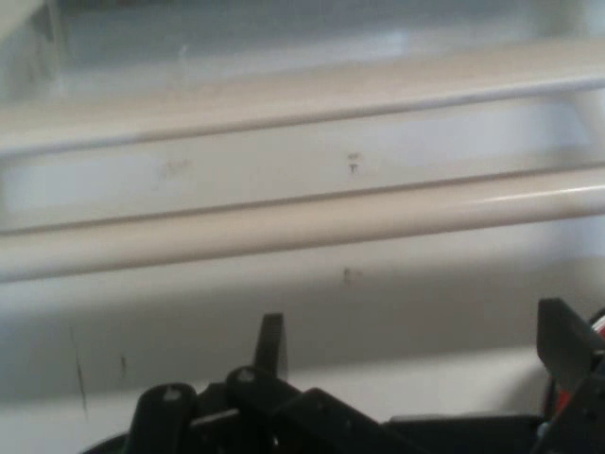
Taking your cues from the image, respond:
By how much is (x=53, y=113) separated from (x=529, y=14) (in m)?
0.34

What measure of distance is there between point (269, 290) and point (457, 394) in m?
0.12

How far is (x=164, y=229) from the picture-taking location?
9.06 inches

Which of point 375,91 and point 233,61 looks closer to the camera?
point 375,91

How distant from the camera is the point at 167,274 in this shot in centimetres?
35.4

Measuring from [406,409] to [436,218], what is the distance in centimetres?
13.4

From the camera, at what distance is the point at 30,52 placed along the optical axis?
16.49 inches

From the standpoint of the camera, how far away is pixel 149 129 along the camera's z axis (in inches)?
8.70

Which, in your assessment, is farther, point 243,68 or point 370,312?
point 243,68

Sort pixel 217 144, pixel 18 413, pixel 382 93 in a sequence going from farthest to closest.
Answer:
1. pixel 217 144
2. pixel 18 413
3. pixel 382 93

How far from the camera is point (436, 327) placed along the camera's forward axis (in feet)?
1.08

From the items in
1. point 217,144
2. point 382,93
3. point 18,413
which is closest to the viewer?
point 382,93

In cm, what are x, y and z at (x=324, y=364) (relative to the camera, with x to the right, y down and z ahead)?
(1.2, 7.9, 32.6)

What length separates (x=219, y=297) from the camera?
0.35 metres

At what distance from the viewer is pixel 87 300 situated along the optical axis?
0.35m

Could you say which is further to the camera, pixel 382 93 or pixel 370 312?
pixel 370 312

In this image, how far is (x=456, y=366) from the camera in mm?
320

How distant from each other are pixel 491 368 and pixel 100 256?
21.5 cm

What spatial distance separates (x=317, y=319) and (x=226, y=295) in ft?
0.19

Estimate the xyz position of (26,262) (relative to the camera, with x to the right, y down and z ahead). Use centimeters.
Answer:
(-11.1, 1.5, 23.2)

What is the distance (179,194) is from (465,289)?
0.19 meters

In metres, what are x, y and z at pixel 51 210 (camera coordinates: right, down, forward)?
(-0.165, -0.010, 0.378)

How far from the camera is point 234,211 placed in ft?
0.77
